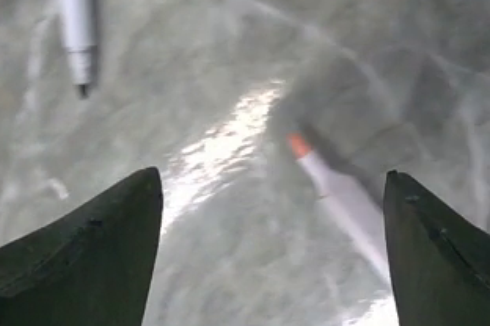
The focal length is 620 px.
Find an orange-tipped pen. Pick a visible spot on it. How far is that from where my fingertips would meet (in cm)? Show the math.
Where the fingertips would meet: pixel (269, 188), depth: about 14.9 cm
Orange-tipped pen: pixel (340, 196), depth: about 18.9 cm
Ahead = object depth - fingertip depth = 18.9 - 14.9 = 4.0 cm
Right of the fingertips: about 2.0 cm
Down from the fingertips: about 0.8 cm
Distance = sqrt(ahead^2 + right^2 + down^2) = sqrt(4.0^2 + 2.0^2 + 0.8^2) = 4.5 cm
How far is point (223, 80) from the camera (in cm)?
19.5
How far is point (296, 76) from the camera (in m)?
0.188
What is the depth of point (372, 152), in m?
0.186
